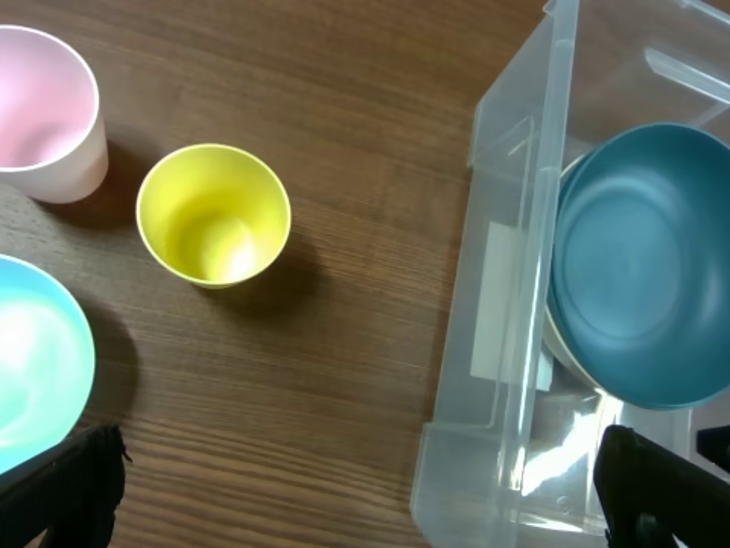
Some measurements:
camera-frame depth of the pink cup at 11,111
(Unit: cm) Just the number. 28.7
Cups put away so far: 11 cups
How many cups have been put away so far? So far, 11 cups have been put away.
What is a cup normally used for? Holding drinks
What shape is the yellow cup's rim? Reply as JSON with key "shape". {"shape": "round"}
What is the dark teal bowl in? A clear plastic bin
